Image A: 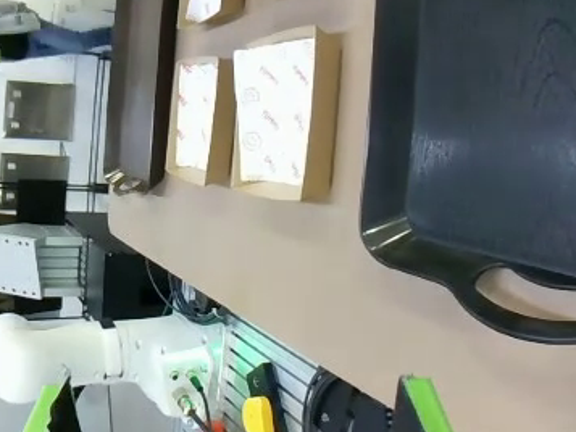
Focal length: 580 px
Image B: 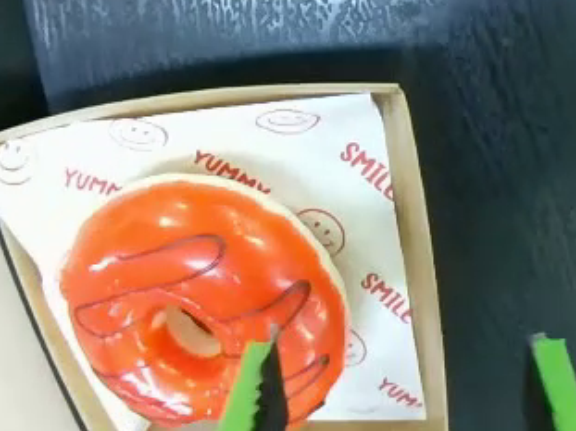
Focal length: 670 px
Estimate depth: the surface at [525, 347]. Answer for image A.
around 320 millimeters
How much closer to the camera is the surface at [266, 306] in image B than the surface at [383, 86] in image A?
216 millimeters
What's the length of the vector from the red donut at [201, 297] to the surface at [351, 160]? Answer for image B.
around 57 millimeters
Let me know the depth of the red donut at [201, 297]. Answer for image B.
around 187 millimeters
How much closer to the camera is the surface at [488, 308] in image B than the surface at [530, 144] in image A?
104 millimeters
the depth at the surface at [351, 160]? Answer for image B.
around 176 millimeters
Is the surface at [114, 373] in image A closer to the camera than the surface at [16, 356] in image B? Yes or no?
no
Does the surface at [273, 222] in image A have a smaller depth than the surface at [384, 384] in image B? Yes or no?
no
